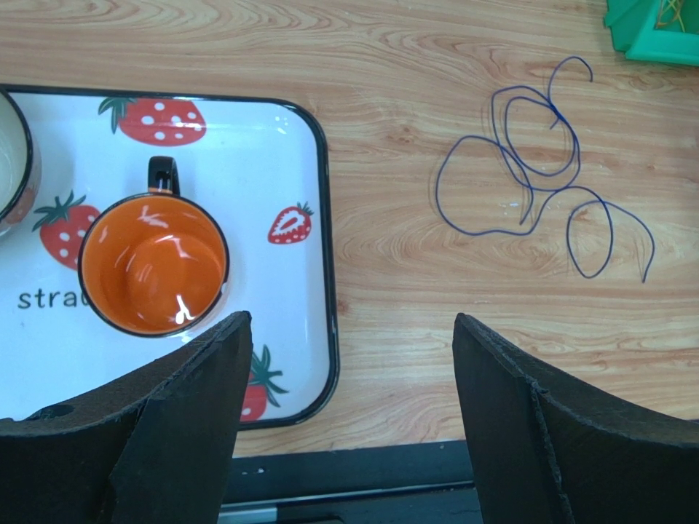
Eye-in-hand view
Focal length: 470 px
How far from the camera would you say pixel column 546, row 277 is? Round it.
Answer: Approx. 45 cm
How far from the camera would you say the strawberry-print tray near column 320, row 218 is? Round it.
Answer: Approx. 40 cm
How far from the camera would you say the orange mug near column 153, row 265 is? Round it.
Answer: Approx. 36 cm
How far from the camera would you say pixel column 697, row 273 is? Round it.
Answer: Approx. 49 cm
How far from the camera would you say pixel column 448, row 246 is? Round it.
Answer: Approx. 43 cm
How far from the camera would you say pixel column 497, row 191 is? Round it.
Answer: Approx. 45 cm
